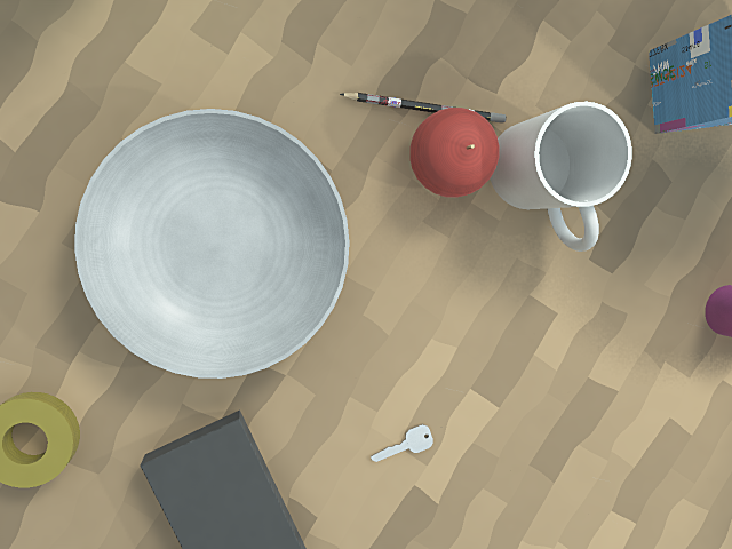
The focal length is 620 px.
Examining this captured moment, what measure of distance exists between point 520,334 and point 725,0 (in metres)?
0.34

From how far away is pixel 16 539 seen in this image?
0.47 metres

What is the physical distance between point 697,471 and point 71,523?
0.54 metres

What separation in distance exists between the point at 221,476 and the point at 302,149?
257 millimetres

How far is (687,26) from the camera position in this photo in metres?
0.54

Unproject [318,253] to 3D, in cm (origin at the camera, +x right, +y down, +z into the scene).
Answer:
(-3.7, -1.6, 47.6)

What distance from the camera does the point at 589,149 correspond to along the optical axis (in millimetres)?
491

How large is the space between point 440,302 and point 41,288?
1.033 ft

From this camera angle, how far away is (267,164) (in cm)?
46.7

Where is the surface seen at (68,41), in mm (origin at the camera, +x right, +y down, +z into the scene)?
(-222, -173, 449)

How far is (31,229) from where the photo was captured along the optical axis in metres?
0.46

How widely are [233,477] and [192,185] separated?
8.96 inches

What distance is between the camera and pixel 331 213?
0.46 metres

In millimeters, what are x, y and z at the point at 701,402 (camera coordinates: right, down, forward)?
(303, 115, 570)

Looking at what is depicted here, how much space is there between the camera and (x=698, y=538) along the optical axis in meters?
0.58

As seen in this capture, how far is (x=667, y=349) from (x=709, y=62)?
0.795 feet

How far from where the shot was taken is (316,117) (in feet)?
1.60

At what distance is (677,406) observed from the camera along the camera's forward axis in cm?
56.6
